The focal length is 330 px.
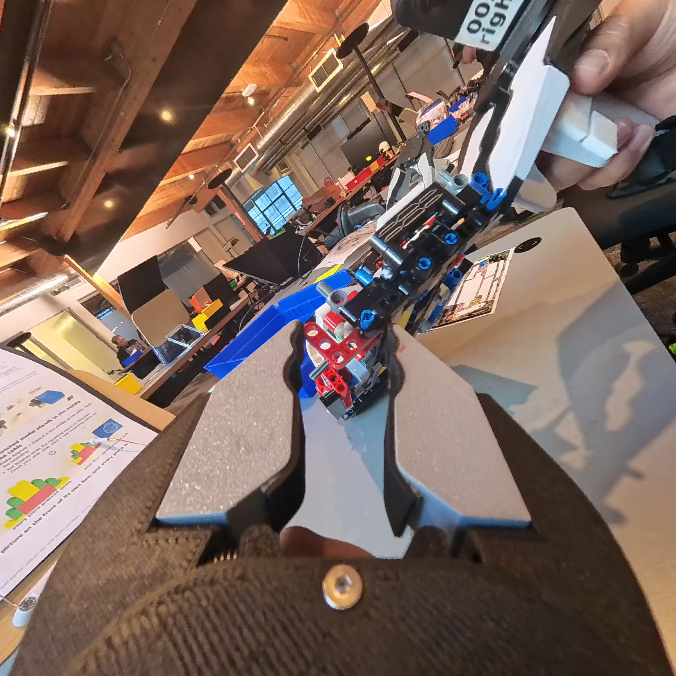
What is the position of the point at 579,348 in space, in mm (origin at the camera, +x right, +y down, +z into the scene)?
(190, 9, 255)

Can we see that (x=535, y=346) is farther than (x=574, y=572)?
Yes

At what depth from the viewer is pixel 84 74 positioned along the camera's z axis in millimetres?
3725

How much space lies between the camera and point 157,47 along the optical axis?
3747 mm

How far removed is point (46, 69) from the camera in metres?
3.419

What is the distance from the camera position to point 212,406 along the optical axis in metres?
0.088

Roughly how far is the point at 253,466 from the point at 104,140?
19.869ft

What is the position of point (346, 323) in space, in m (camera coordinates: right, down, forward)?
(0.004, -0.006, 0.145)

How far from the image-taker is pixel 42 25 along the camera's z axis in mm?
2624

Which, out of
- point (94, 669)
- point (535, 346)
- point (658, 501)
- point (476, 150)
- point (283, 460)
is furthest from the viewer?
point (535, 346)

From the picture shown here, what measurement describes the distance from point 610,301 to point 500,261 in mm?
198

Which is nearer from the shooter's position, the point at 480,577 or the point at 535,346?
the point at 480,577

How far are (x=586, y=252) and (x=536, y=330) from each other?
0.129m

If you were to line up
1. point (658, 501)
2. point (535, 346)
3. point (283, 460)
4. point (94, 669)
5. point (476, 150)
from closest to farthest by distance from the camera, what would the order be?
point (94, 669) < point (283, 460) < point (658, 501) < point (476, 150) < point (535, 346)

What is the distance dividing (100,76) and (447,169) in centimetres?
490.1

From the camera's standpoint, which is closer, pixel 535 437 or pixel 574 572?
pixel 574 572

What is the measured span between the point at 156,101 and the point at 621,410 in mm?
5419

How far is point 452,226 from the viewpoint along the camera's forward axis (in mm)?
147

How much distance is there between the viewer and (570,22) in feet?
0.500

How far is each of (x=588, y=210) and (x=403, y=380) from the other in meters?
1.089

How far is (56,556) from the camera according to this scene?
1.201 feet

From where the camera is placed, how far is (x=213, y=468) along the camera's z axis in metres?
0.071

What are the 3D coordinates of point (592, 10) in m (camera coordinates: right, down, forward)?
(0.114, -0.146, 0.154)
